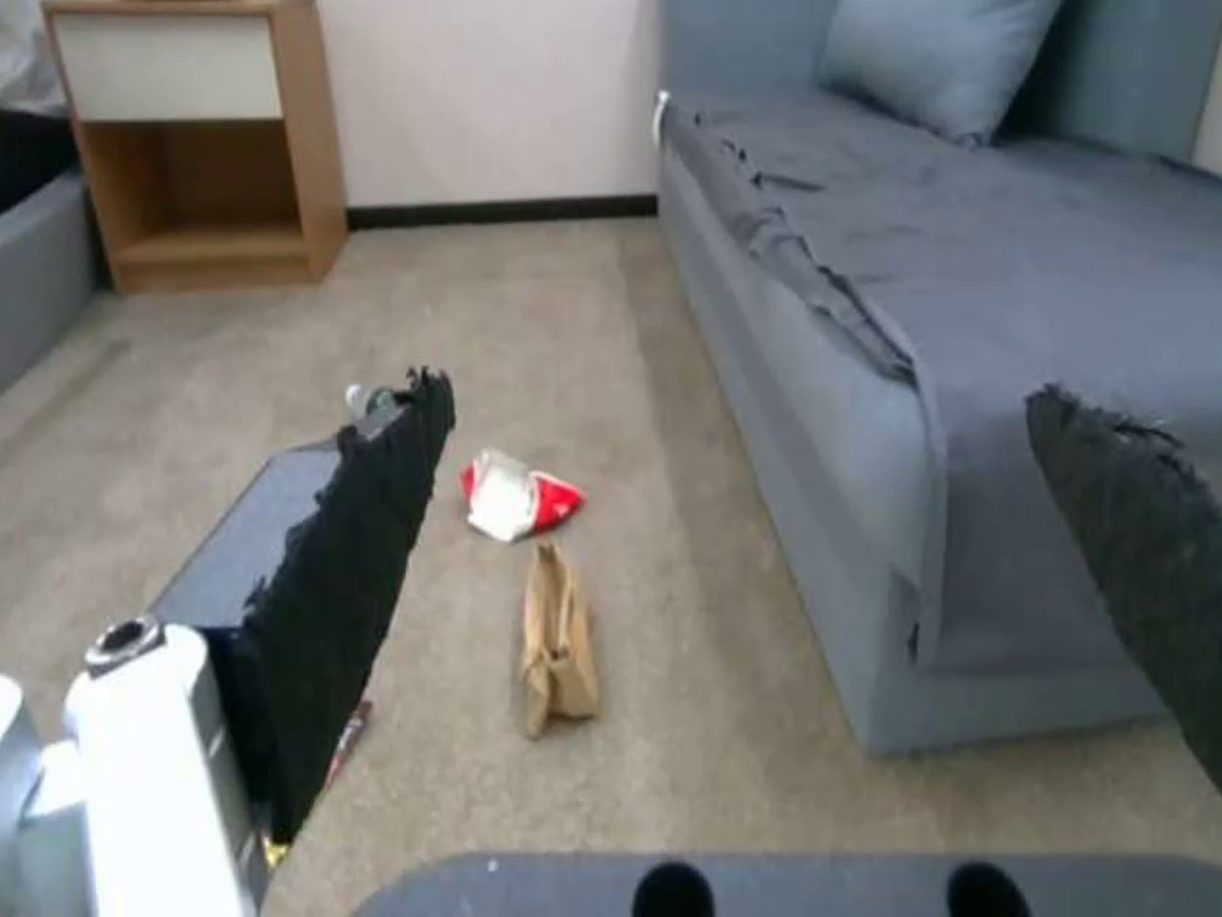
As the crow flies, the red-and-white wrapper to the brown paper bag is 230 millimetres.
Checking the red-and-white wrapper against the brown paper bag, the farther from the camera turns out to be the red-and-white wrapper.
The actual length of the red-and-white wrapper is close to 145 millimetres.
